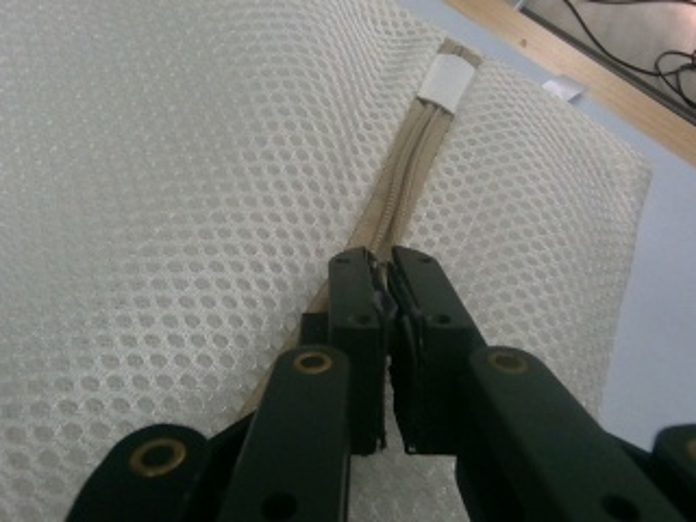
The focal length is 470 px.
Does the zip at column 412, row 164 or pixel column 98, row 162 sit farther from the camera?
The zip at column 412, row 164.

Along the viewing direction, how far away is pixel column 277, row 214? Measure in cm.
About 12 cm.

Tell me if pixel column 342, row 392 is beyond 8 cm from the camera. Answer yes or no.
No.

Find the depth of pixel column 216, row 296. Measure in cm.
About 10 cm.

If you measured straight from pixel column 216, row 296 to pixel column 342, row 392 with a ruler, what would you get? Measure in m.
About 0.05 m.

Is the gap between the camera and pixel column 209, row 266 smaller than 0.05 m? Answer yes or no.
No.

